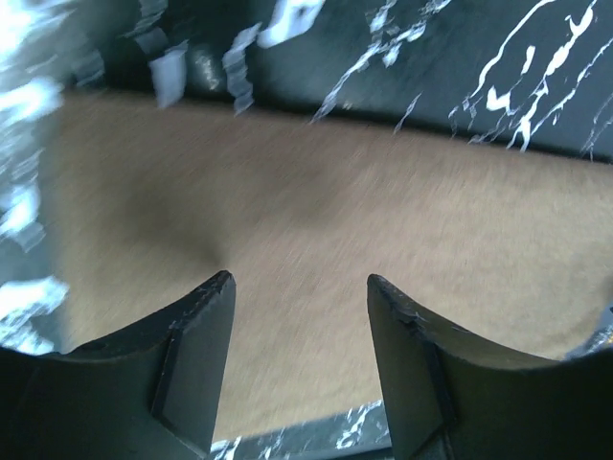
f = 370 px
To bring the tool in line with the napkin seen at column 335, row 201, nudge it right.
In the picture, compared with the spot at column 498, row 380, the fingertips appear higher.
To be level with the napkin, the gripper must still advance 41 mm.
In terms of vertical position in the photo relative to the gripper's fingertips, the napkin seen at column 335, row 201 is further up.
